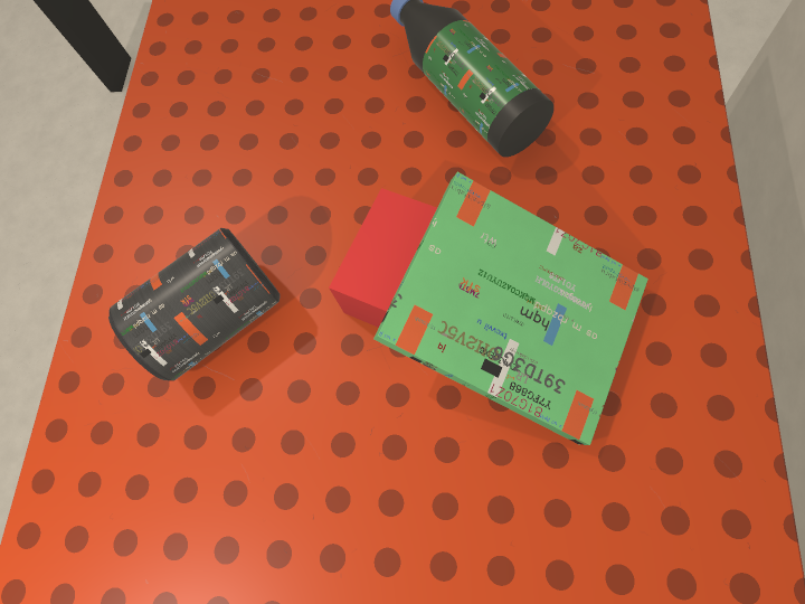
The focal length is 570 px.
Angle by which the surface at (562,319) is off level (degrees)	21 deg
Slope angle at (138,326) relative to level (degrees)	12 deg
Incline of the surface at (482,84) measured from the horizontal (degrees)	28 deg
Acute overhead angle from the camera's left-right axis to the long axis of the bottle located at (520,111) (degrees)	56 deg
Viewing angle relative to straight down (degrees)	21 deg
